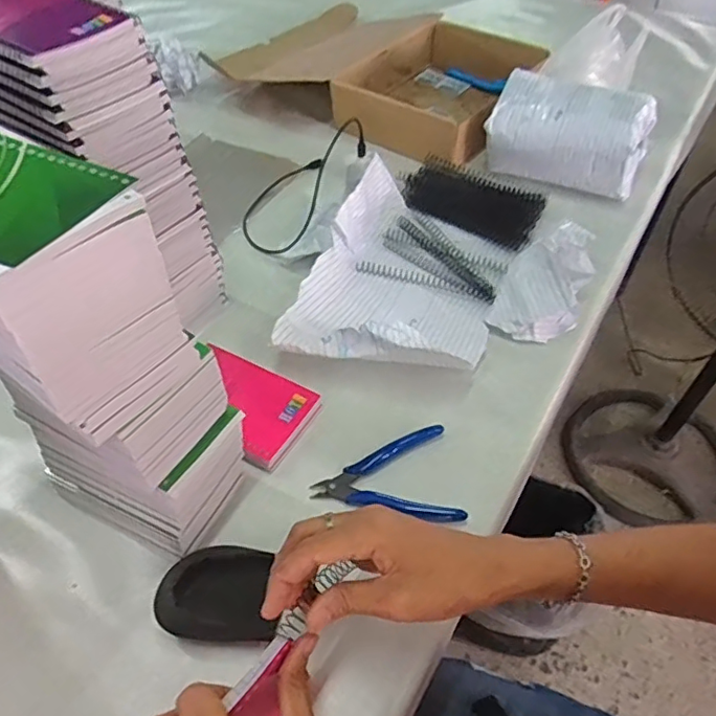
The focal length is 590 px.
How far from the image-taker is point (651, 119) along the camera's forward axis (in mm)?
696

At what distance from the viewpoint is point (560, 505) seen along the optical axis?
38.43 inches

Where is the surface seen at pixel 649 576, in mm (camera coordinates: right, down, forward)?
(182, 136, 366)

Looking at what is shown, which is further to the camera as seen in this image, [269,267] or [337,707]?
[269,267]

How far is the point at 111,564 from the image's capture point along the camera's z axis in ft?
1.49

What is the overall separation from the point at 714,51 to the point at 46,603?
3.817ft

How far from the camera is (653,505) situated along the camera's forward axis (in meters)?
1.27

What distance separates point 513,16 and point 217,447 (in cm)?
111.1

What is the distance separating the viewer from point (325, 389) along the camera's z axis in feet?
1.78

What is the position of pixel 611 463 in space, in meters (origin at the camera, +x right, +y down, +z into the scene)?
(0.567, 0.235, 1.319)

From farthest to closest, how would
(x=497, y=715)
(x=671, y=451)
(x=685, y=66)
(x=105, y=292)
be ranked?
(x=671, y=451), (x=685, y=66), (x=497, y=715), (x=105, y=292)

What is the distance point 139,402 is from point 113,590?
179 mm

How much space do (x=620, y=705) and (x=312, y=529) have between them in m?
1.00

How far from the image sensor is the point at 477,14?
122.6 centimetres

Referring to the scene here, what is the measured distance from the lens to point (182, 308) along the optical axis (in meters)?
0.59

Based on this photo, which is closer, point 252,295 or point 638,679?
point 252,295

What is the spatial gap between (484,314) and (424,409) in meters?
0.13

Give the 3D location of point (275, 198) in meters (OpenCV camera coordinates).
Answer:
(-0.100, -0.194, 0.731)

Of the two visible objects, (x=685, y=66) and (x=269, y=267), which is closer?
(x=269, y=267)

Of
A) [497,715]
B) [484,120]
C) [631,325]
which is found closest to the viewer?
[497,715]

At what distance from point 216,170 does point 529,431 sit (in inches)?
21.94

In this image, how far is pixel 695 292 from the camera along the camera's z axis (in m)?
1.04

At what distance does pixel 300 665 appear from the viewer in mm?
344
